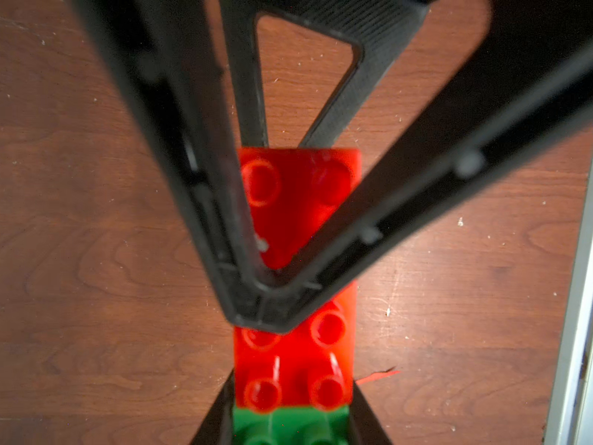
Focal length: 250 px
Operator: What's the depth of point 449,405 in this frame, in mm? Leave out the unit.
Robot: 224
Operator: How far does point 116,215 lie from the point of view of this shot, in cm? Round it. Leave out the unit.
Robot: 19
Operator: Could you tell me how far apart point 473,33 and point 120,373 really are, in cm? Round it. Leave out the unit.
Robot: 38
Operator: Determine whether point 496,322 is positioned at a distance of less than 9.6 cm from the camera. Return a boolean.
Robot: false
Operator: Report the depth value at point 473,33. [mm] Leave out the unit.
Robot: 194
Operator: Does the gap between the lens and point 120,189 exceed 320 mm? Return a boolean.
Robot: false
